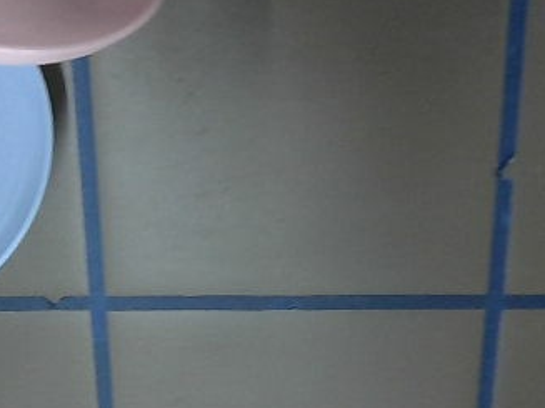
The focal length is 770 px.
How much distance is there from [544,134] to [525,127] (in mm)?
12

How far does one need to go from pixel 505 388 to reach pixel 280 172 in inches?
8.10

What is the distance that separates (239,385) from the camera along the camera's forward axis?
0.498 m

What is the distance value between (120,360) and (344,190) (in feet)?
0.577

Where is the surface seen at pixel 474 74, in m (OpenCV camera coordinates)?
(0.113, -0.074, 0.450)

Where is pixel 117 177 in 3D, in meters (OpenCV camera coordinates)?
(-0.091, -0.016, 0.449)

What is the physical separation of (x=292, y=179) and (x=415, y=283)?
0.336ft

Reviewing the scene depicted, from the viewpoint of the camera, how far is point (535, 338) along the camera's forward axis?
507 millimetres

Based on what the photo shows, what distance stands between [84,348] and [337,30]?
24.8 centimetres

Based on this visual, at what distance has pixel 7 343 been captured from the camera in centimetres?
47.4

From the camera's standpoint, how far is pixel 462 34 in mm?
443

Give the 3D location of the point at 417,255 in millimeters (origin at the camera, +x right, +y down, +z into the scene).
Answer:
(87, 31, 482)

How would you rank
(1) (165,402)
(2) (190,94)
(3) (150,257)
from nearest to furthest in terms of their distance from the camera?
(2) (190,94)
(3) (150,257)
(1) (165,402)

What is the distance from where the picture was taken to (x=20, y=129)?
402 mm

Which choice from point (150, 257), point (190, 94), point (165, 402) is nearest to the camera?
point (190, 94)

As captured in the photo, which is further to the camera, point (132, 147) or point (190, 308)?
point (190, 308)

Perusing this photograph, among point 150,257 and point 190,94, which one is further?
point 150,257

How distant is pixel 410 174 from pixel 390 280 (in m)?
0.068

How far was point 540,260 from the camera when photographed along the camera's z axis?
0.490 metres

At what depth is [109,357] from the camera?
0.484 meters

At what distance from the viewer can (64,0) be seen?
0.323m

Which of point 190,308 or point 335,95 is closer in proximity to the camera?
point 335,95

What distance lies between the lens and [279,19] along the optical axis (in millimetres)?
430
